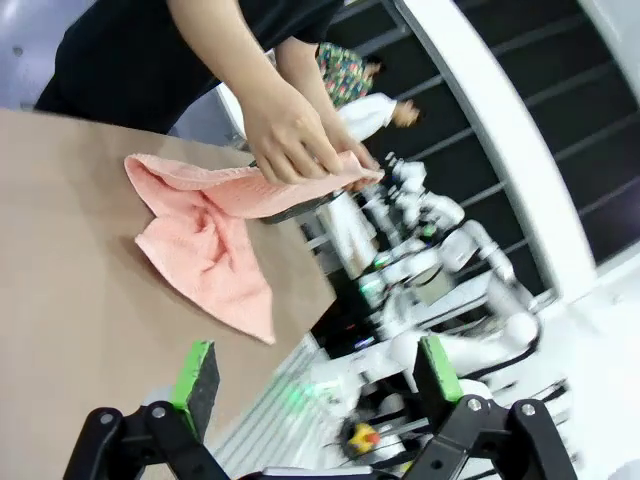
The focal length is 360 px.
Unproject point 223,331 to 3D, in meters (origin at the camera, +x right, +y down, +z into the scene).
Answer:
(-0.182, 0.163, 0.663)

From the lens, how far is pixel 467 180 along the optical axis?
13.041 ft

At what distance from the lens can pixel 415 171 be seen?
6.581 ft

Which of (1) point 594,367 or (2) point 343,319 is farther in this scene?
(1) point 594,367

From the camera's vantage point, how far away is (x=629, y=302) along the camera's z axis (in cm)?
267.3

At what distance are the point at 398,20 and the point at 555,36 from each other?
188.8 centimetres

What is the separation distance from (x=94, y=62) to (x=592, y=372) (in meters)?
3.59

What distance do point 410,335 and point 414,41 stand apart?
12.427 ft

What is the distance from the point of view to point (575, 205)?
11.273 feet

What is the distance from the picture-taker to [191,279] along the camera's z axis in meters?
0.65

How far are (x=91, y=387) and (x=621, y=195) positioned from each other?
15.984 ft

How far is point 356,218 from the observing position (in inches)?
106.07

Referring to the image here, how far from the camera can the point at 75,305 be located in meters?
0.40

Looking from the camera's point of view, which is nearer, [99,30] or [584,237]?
[99,30]

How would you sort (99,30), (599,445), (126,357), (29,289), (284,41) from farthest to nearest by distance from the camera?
1. (599,445)
2. (284,41)
3. (99,30)
4. (126,357)
5. (29,289)

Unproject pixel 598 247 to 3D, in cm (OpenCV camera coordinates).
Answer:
(334.3, 2.0, 344.2)

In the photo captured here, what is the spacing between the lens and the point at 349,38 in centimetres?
380.4

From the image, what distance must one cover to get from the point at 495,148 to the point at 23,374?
4193 mm

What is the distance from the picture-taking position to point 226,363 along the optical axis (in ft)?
2.04

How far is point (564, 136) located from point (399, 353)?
3.73 metres

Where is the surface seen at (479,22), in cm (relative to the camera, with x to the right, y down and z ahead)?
(180.4, -251.3, 326.5)

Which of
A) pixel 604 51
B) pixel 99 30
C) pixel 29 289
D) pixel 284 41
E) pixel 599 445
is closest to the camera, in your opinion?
pixel 29 289

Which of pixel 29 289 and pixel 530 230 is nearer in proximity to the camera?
pixel 29 289
